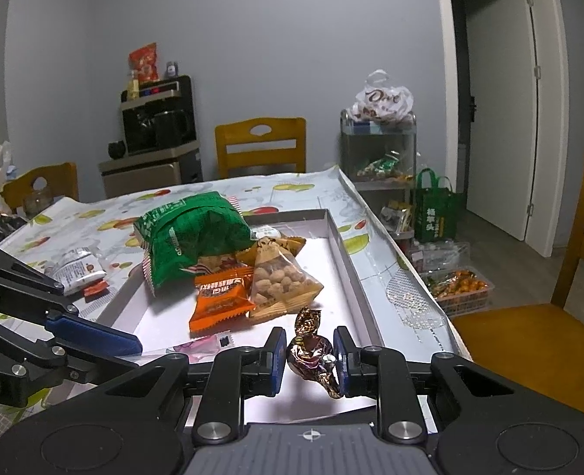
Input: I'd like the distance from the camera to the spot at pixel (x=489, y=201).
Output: 239 centimeters
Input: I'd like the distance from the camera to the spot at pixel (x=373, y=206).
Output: 160 centimeters
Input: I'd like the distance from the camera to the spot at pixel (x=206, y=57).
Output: 145 centimeters
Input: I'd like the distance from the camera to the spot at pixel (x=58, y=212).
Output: 75 centimeters
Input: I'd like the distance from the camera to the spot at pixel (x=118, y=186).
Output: 130 centimeters
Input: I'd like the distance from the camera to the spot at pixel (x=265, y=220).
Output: 41 centimeters
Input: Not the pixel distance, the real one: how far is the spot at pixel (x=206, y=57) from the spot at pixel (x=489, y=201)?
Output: 240 centimeters
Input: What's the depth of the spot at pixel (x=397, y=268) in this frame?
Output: 28 centimeters
